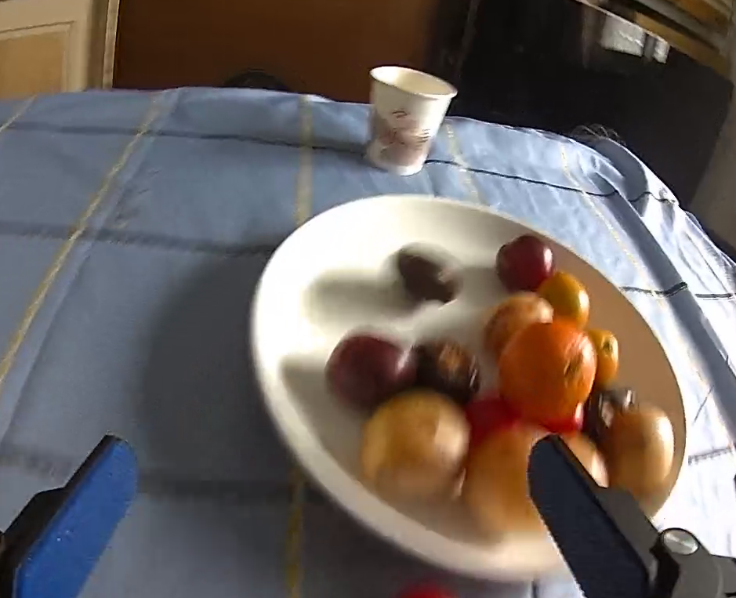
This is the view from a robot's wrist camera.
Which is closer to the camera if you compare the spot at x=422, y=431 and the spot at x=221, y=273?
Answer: spot at x=422, y=431
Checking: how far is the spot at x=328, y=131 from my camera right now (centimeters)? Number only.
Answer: 46.4
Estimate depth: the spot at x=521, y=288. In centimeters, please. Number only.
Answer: 30.8
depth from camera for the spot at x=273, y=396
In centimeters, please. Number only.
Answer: 18.9
